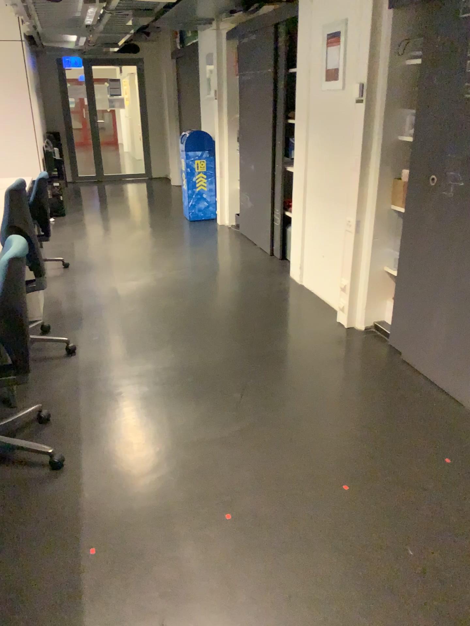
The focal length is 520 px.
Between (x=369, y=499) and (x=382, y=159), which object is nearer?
(x=369, y=499)

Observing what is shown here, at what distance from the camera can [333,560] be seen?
176 cm

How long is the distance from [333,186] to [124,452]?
2.34m

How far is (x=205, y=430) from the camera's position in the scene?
2480mm

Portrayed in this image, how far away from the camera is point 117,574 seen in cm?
172

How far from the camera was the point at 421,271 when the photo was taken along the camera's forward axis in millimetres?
2867

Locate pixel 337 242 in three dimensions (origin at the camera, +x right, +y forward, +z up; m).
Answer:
(0.74, 3.69, 0.45)

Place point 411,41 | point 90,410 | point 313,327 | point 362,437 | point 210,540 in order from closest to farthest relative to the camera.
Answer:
point 210,540, point 362,437, point 90,410, point 411,41, point 313,327

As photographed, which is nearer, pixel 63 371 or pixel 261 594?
pixel 261 594

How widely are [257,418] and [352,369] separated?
2.44 feet

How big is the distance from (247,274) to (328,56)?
73.6 inches

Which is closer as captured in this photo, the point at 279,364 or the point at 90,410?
the point at 90,410

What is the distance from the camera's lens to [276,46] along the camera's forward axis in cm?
440

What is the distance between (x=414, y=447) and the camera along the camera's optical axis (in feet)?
7.60

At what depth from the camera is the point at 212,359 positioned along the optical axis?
3.14 metres

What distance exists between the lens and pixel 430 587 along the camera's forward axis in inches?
65.4

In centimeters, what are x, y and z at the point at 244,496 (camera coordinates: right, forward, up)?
(4, 206, -75)

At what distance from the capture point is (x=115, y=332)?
3.49 meters

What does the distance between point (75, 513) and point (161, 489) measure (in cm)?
34

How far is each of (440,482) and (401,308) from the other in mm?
1186

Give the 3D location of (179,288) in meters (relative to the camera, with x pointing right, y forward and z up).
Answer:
(-0.45, 4.26, 0.14)

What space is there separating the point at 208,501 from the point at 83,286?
2.72 meters

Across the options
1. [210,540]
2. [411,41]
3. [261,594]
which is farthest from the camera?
[411,41]
